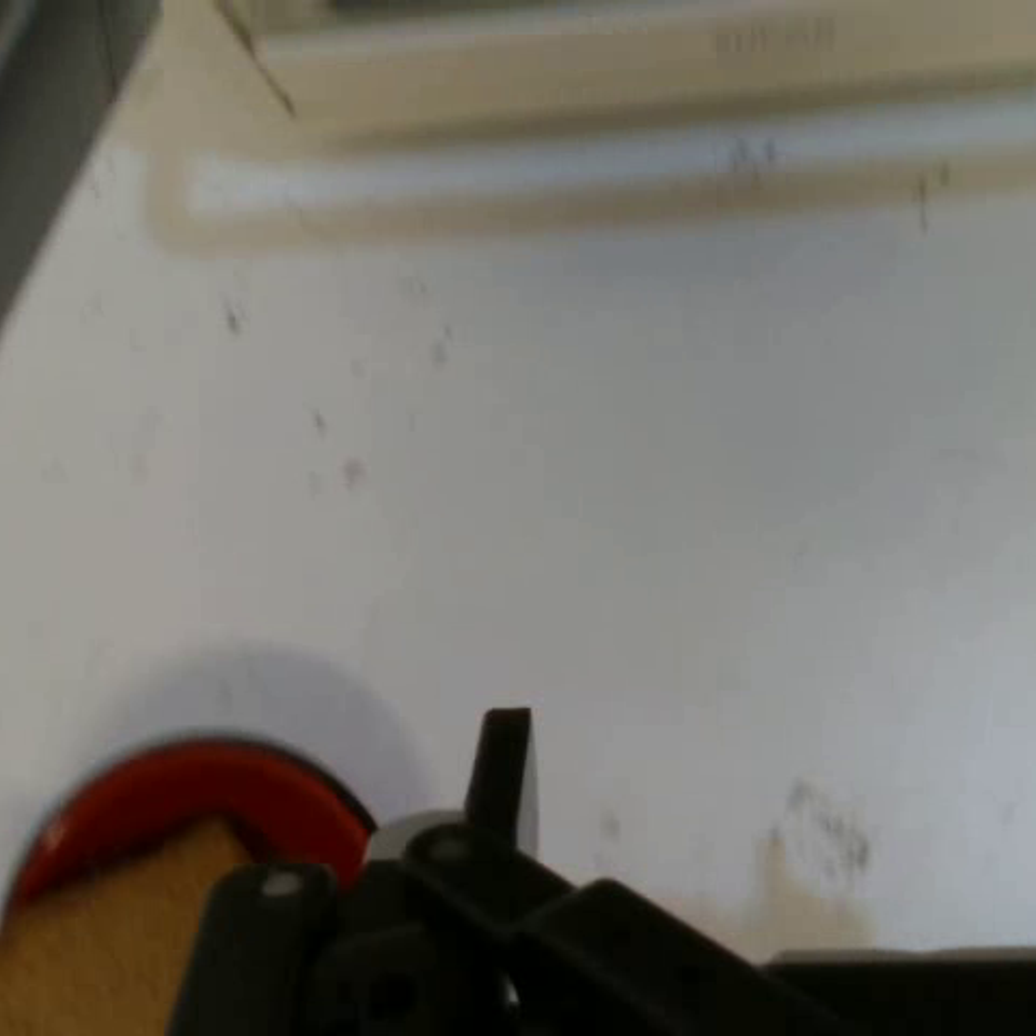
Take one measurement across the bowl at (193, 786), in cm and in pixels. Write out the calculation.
Real size ≈ 11.8 cm
Edge pixels: (40, 831), (355, 797)
Size in pixels = sqrt((355 - 40)^2 + (831 - 797)^2) = 317 px
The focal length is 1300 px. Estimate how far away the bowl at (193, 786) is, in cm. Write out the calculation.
Distance = focal length * real size / size in pixels = 1300 * 11.8 / 317 = 48.4 cm
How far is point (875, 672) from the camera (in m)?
0.480
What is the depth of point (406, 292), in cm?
55.5
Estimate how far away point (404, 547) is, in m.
0.527
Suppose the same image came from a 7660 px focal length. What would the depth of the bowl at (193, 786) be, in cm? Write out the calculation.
Distance = focal length * real size / size in pixels = 7660 * 11.8 / 317 = 285.1 cm
